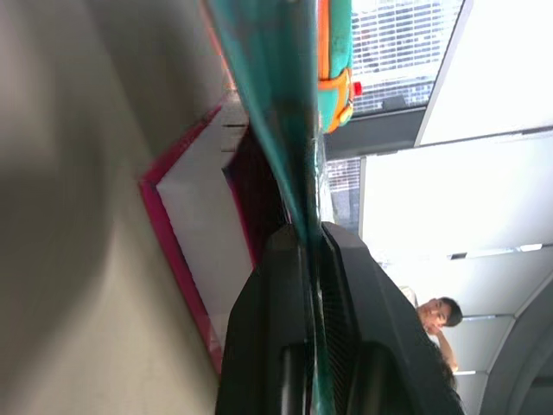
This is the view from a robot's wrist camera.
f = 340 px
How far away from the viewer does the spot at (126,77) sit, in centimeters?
roughly 10 centimeters
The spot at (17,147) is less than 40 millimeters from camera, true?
no
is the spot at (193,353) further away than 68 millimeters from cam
yes
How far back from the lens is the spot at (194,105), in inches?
roughly 6 inches
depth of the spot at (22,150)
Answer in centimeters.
roughly 6 centimeters
